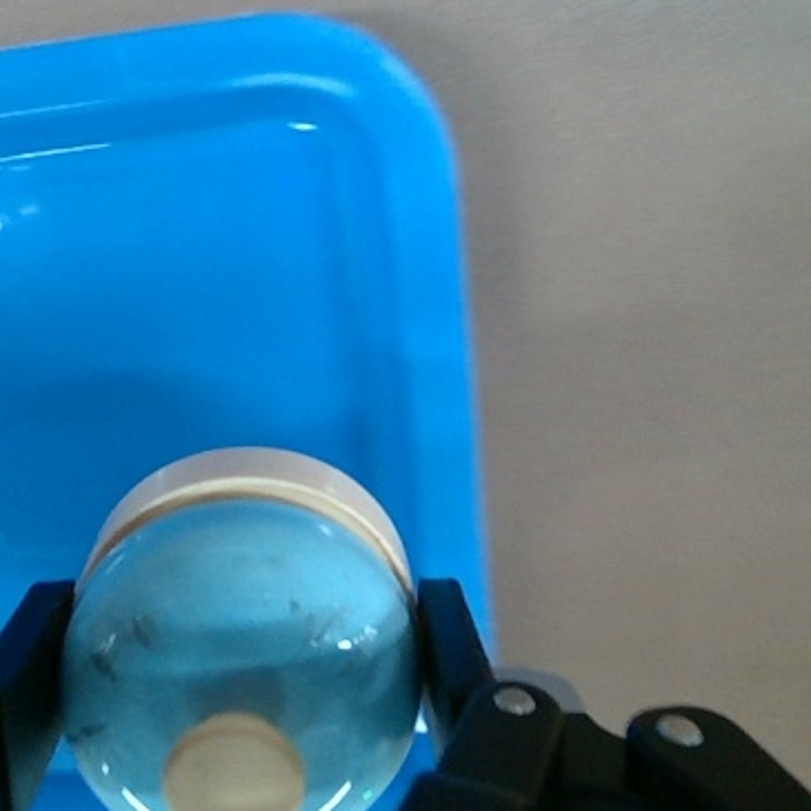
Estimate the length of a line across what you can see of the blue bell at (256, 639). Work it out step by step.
Actual size: about 5.5 cm
Edges: (65, 639), (418, 639)
Size in the image = 418 - 65 = 353 px
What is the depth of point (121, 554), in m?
0.134
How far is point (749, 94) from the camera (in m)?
0.203
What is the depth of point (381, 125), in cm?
17.7
